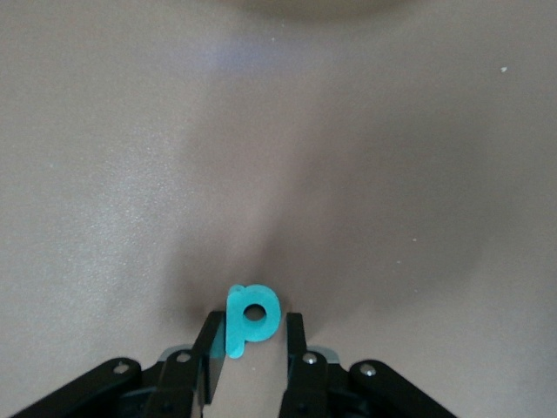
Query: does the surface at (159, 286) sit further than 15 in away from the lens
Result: Nope.
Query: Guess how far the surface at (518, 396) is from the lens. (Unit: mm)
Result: About 176 mm.
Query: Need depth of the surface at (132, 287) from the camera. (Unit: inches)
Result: About 6.0 in.
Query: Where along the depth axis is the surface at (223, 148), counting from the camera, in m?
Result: About 0.148 m.
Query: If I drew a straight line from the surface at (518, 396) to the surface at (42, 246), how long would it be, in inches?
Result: About 9.7 in.
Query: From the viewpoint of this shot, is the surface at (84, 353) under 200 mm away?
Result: Yep.
